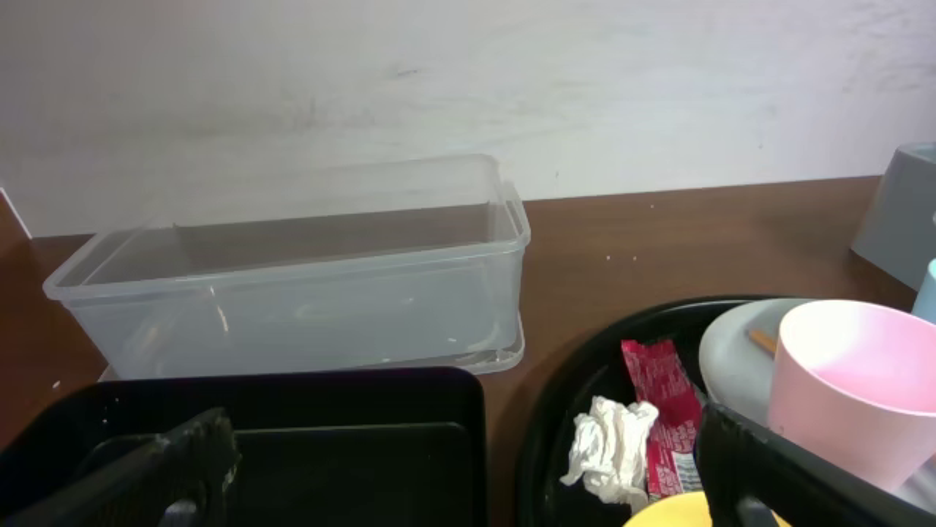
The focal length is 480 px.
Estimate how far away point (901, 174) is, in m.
0.423
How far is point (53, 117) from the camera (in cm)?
56.7
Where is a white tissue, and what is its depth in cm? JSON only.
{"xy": [612, 431], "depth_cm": 27.5}
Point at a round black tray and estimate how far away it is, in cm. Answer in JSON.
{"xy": [553, 504], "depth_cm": 25.8}
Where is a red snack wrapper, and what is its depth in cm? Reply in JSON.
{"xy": [654, 368], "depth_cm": 32.9}
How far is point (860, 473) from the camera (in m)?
0.217
